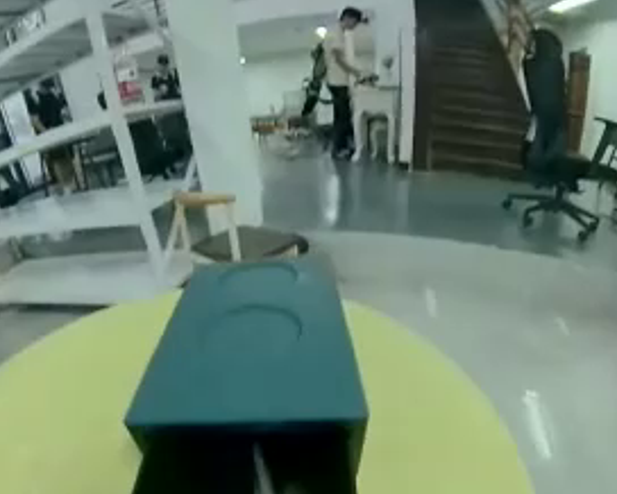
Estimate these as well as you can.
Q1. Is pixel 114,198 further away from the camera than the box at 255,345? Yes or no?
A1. yes

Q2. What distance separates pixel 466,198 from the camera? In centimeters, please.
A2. 237.2 centimeters

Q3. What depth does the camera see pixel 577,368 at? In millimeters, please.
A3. 1218 millimeters

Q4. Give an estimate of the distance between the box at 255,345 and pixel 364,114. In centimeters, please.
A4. 361.5 centimeters

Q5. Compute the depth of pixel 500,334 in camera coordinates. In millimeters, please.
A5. 1408 millimeters

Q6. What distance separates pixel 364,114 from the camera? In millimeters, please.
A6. 3519 millimeters

